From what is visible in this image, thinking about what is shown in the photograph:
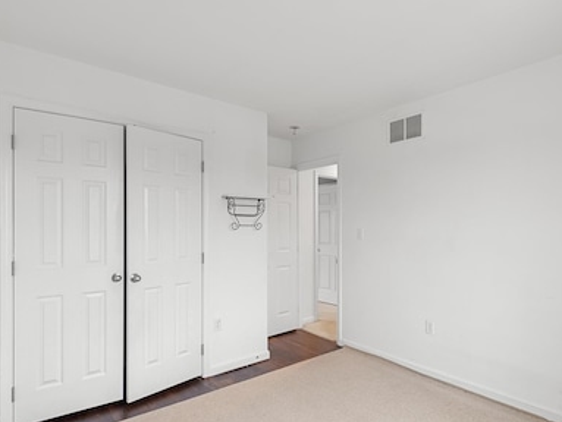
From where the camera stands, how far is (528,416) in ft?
7.79

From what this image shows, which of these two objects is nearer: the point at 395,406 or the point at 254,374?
the point at 395,406

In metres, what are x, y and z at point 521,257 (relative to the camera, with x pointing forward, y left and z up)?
(2.55, -1.78, -0.35)

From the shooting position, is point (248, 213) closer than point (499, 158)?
No

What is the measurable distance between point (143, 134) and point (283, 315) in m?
2.71

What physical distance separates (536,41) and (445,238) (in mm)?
1535

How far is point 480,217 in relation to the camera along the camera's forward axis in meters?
2.83

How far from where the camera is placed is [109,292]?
289 cm

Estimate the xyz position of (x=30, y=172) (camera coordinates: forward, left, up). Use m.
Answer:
(2.66, 1.59, 0.23)

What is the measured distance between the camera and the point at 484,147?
2840mm

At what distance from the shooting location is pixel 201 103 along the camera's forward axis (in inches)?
138

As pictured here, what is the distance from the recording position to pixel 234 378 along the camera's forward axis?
10.8ft

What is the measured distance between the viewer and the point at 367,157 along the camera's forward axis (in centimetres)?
388

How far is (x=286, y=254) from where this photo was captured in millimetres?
4769

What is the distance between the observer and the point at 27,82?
2.72 meters

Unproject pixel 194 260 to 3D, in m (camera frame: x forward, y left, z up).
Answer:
(3.34, 0.72, -0.45)

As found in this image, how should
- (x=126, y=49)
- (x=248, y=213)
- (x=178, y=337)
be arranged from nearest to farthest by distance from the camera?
(x=126, y=49), (x=178, y=337), (x=248, y=213)

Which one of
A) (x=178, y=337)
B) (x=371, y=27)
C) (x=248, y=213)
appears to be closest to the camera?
(x=371, y=27)

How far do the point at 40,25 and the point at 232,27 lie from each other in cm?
110

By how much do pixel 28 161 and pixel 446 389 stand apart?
350 cm

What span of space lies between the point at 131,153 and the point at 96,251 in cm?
77

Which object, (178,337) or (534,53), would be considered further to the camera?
(178,337)

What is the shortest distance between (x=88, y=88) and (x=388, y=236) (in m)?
2.75
